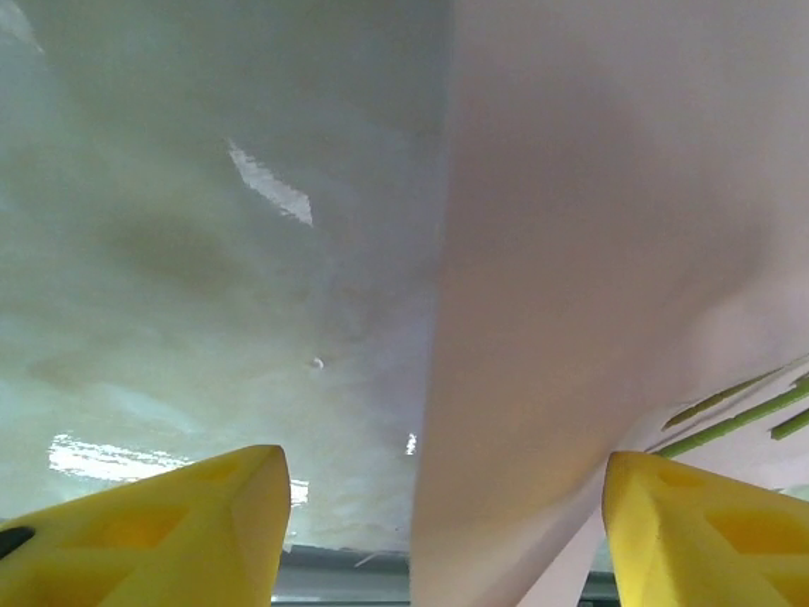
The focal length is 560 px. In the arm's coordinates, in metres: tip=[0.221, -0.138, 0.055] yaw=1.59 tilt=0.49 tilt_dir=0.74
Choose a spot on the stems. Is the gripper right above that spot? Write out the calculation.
Stems: at (782, 400)
Going straight down, the gripper lands at: (380, 291)
Gap right in the image ≈ 0.150 m
Gap up in the image ≈ -0.101 m
Image right, in the arm's axes = (cos(yaw), sin(yaw)) = (cos(1.59), sin(1.59)) = (-0.019, 1.000)
Image up, in the arm's axes = (-sin(yaw), cos(yaw)) = (-1.000, -0.019)
Move = gap right * image right + gap up * image up = 0.150 * (-0.019, 1.000) + (-0.101) * (-1.000, -0.019) = (0.098, 0.152) m
Goal = tip + move = (0.221, -0.138) + (0.098, 0.152) = (0.319, 0.014) m
Distance to move = sqrt(0.098^2 + 0.152^2) = 0.181 m
Lined up (within 0.02 m)? 0.181 >= 0.02, so no
